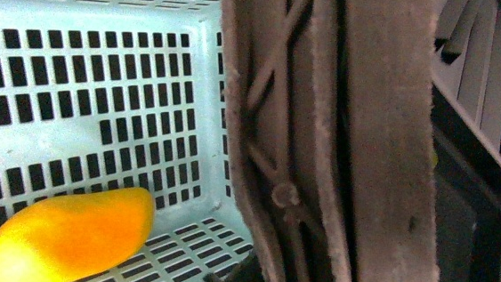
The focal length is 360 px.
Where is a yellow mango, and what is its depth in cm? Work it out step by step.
Location: (64, 239)
Endpoints: (59, 197), (85, 277)
Span in the image = √((85 − 59)² + (277 − 197)²) = 84 px
Actual span ≈ 6.2 cm
Distance = focal length × actual span / span in the image = 360 × 6.2 / 84 = 26.6 cm
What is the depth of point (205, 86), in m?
0.350
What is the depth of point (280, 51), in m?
0.075
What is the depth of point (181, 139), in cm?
34.7
